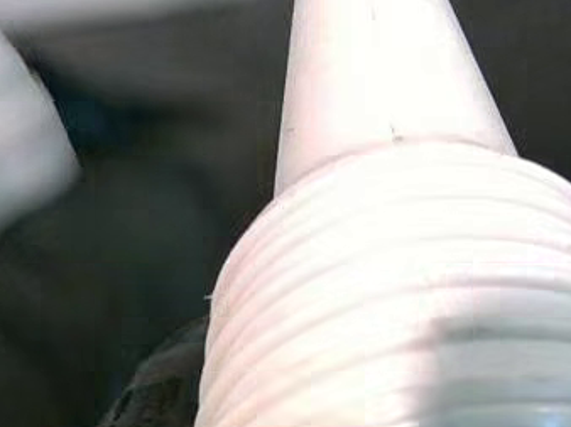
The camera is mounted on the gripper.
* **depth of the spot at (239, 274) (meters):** 0.07
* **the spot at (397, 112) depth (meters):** 0.07
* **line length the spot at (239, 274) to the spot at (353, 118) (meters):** 0.02
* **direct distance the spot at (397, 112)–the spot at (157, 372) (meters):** 0.04
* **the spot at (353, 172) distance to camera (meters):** 0.06
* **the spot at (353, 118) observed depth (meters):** 0.08
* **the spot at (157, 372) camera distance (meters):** 0.07
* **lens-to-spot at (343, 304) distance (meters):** 0.06
